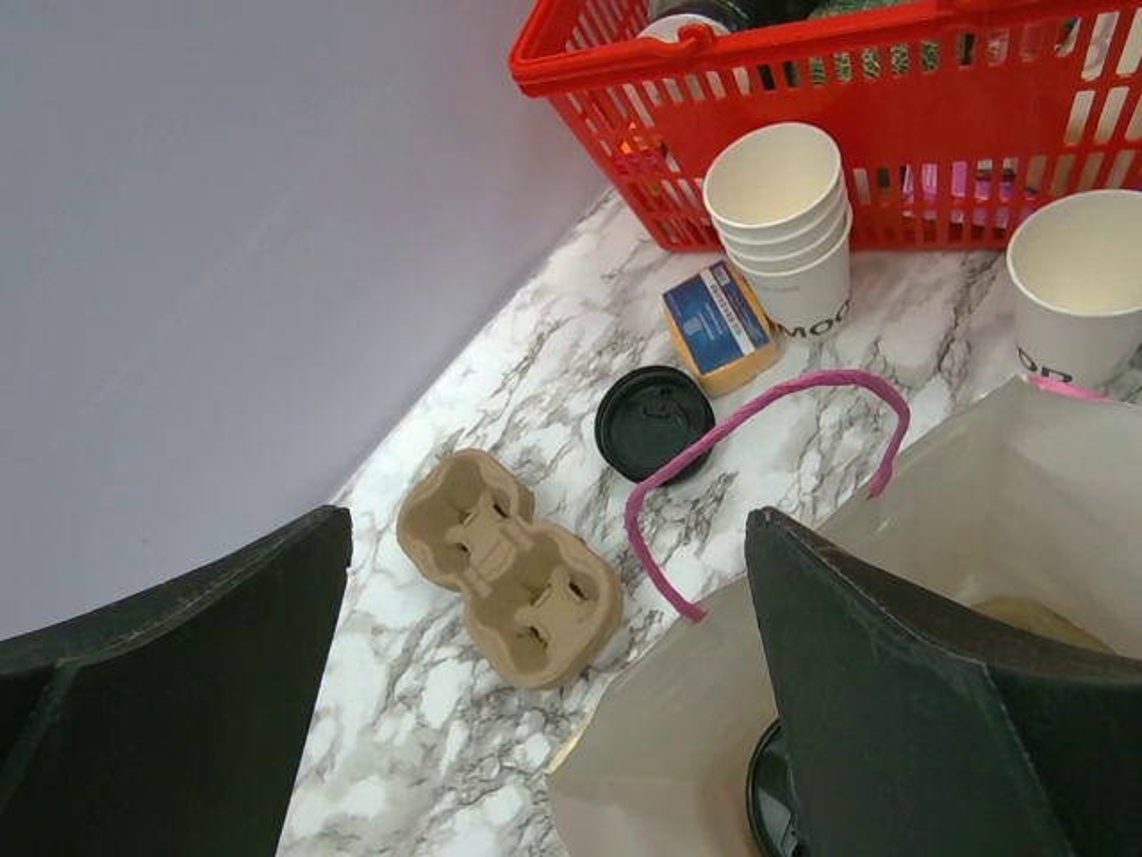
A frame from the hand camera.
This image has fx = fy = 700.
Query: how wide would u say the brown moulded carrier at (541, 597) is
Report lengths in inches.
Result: roughly 3.6 inches
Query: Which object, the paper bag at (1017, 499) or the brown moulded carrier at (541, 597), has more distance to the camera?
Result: I'd go with the brown moulded carrier.
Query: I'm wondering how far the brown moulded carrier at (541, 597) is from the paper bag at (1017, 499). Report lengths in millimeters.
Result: Roughly 344 millimeters in a straight line.
